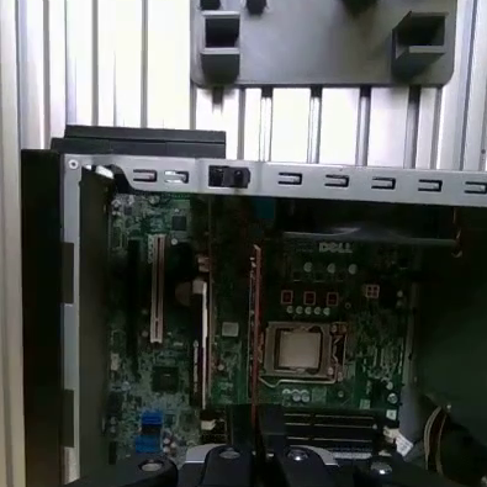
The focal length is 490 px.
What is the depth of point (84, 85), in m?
0.390
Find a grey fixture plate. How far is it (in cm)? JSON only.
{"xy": [306, 40], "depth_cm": 37.8}
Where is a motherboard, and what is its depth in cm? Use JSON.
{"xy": [237, 308], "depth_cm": 39.9}
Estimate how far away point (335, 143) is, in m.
0.392
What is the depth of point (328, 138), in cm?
39.2
